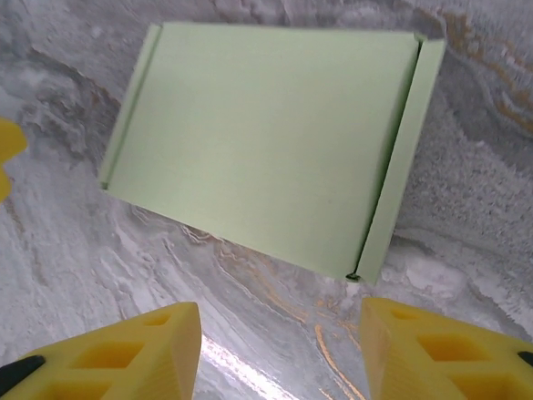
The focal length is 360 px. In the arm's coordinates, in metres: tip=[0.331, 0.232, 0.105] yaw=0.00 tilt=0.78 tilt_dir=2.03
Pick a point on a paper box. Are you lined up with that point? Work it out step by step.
Paper box: at (267, 138)
Spot straight below the gripper: (354, 293)
Error right in the image ≈ -0.025 m
Error up in the image ≈ 0.070 m
Image right, in the arm's axes = (cos(yaw), sin(yaw)) = (cos(0.00), sin(0.00)) = (1.000, 0.000)
Image up, in the arm's axes = (-sin(yaw), cos(yaw)) = (0.000, 1.000)
Move = error right · image right + error up · image up = -0.025 · (1.000, 0.000) + 0.070 · (0.000, 1.000) = (-0.025, 0.070) m
Target = tip + move = (0.331, 0.232) + (-0.025, 0.070) = (0.306, 0.302) m
Distance to move = √((-0.025)² + 0.070²) = 0.074 m
Lined up (within 0.02 m)? 0.074 ≥ 0.02, so no
